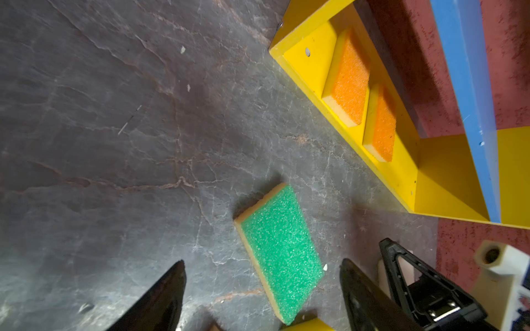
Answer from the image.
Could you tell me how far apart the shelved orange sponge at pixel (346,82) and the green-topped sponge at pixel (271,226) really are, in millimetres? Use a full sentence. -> Measured in 3D, the distance from the shelved orange sponge at pixel (346,82) to the green-topped sponge at pixel (271,226) is 204 millimetres.
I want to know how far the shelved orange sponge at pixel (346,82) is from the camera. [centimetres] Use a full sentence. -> From where the picture was taken, the shelved orange sponge at pixel (346,82) is about 25.1 centimetres away.
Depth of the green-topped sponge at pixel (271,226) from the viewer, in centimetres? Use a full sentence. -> The green-topped sponge at pixel (271,226) is at a depth of 18.2 centimetres.
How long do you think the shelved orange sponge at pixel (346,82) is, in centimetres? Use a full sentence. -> In the real world, the longest dimension of the shelved orange sponge at pixel (346,82) is about 11.8 centimetres.
